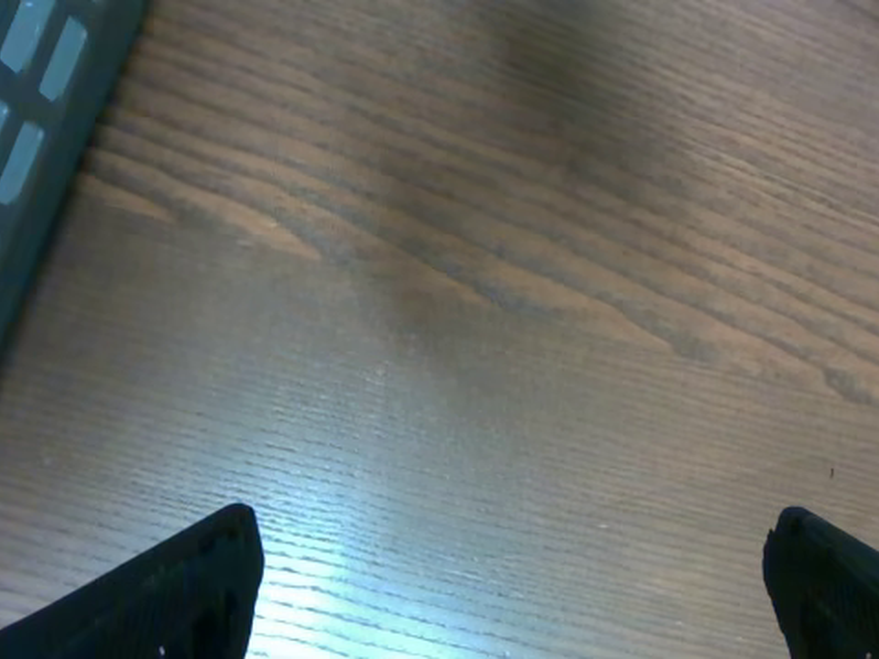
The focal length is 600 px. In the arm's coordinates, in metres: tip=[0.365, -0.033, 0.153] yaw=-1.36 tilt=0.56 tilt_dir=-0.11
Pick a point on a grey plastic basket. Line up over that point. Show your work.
Grey plastic basket: at (19, 55)
Going straight down, the gripper lands at: (434, 434)
Gap right in the picture: about -0.124 m
Gap up in the picture: about 0.114 m
Picture right, in the arm's axes = (cos(yaw), sin(yaw)) = (cos(-1.36), sin(-1.36)) = (0.209, -0.978)
Picture up, in the arm's axes = (-sin(yaw), cos(yaw)) = (0.978, 0.209)
Move = gap right * picture right + gap up * picture up = -0.124 * (0.209, -0.978) + 0.114 * (0.978, 0.209) = (0.086, 0.145) m
Goal = tip + move = (0.365, -0.033) + (0.086, 0.145) = (0.451, 0.112) m
Distance to move = sqrt(0.086^2 + 0.145^2) = 0.169 m
Already lined up (within 0.02 m)? 0.169 >= 0.02, so no
